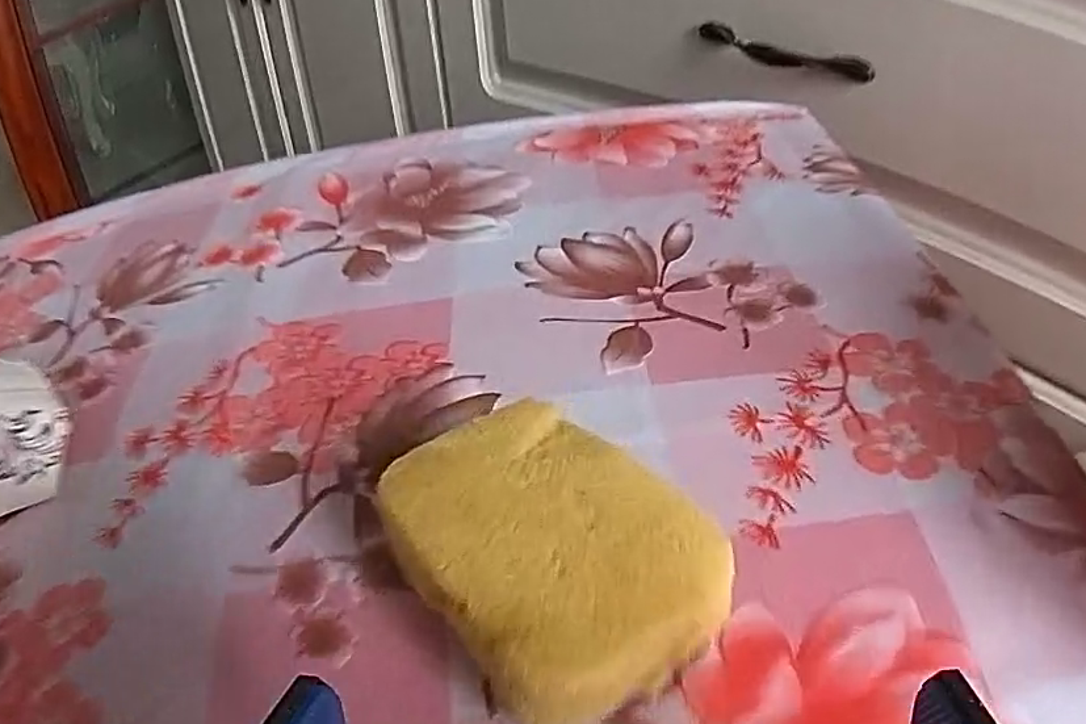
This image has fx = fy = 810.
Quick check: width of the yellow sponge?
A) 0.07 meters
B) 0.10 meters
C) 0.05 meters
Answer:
C)
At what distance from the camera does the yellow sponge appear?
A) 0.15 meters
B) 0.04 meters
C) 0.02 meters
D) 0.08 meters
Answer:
A)
